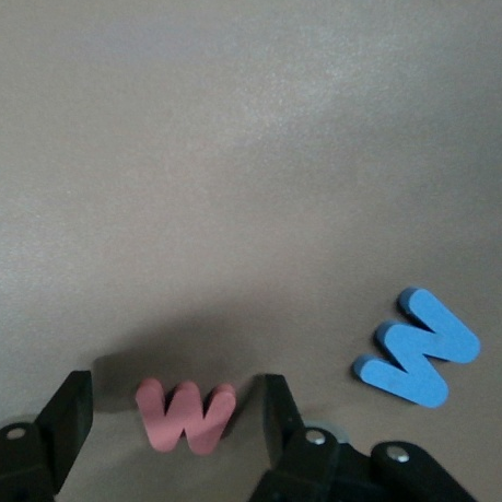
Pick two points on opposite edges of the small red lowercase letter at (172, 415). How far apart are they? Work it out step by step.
Physical span ≈ 3.2 cm
Endpoints: (140, 413), (229, 421)
Span in pixels = √((229 − 140)² + (421 − 413)²) = 89 px
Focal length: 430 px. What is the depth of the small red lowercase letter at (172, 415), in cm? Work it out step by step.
Depth = focal length × physical span / span in pixels = 430 × 3.2 / 89 = 15.5 cm
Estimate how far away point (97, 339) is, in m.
0.157
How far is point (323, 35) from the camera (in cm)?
14.8
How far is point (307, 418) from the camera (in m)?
0.157
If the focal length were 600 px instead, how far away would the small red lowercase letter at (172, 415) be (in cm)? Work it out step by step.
Depth = focal length × physical span / span in pixels = 600 × 3.2 / 89 = 21.6 cm
